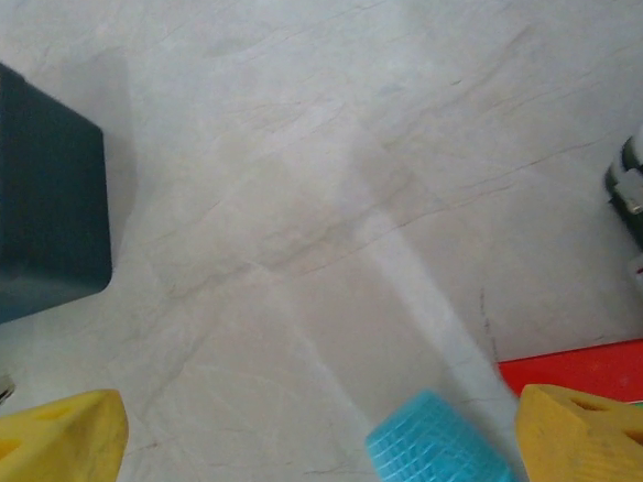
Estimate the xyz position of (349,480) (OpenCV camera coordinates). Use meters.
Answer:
(0.013, 0.112, 0.200)

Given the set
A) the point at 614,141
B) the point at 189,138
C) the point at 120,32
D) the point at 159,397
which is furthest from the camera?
the point at 120,32

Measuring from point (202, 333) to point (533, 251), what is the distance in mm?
177

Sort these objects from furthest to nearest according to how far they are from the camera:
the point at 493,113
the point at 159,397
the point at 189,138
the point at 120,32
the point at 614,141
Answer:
the point at 120,32
the point at 189,138
the point at 159,397
the point at 493,113
the point at 614,141

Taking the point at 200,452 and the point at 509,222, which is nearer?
the point at 509,222

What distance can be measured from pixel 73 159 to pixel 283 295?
16.0 centimetres

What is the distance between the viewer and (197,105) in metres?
0.282

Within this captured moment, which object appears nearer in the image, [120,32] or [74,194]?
[74,194]

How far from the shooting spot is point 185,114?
284mm

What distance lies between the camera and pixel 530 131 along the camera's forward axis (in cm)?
21.3

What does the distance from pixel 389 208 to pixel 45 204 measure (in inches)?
7.38

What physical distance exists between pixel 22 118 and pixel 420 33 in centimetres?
22.7

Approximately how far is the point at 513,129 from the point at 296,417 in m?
0.180

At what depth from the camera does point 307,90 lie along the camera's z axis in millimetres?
259

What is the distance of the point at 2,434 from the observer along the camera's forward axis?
0.071 metres

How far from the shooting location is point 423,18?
24.6 cm

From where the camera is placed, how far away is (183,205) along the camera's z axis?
0.876ft

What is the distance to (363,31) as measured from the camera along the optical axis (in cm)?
25.6

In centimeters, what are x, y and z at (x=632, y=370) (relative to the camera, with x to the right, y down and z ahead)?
(10.9, 4.5, 15.1)

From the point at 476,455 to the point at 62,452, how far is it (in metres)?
0.137

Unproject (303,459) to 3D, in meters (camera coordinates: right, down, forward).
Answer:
(-0.009, 0.107, 0.209)

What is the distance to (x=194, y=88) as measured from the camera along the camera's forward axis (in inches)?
11.28

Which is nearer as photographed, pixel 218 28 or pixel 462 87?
pixel 462 87
